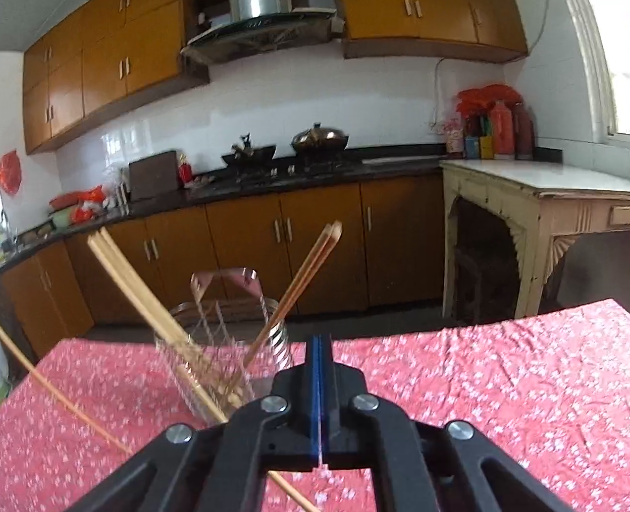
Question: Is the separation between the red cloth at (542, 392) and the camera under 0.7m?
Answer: Yes.

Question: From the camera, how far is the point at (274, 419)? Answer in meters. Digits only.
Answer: 0.07

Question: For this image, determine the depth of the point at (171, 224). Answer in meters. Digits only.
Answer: 1.44

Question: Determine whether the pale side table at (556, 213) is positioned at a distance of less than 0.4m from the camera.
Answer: No.

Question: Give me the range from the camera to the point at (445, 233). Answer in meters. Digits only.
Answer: 1.35

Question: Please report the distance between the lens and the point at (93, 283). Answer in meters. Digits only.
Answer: 1.61

